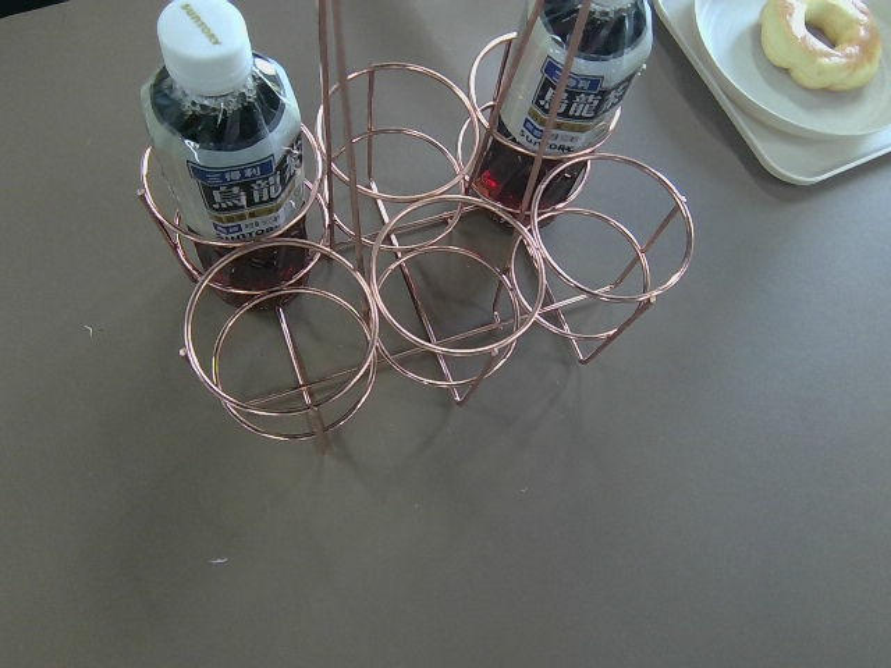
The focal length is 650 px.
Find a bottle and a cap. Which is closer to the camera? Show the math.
Bottle: pixel (220, 110), depth ≈ 24.3 cm
Cap: pixel (202, 34), depth ≈ 22.0 cm
Comparison: 22.0 < 24.3
Closer to the camera: cap
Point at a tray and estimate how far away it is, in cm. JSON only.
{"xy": [802, 160], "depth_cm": 50.6}
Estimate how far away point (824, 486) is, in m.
0.420
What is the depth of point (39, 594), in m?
0.347
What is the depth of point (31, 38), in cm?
46.5
